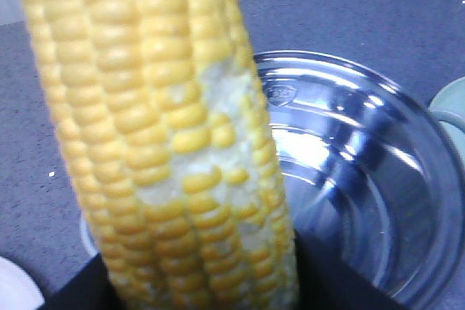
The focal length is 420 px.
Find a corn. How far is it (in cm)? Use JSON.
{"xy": [150, 83], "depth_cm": 7.5}
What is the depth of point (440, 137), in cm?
31.5
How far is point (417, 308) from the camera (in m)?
0.252
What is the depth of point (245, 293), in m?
0.089
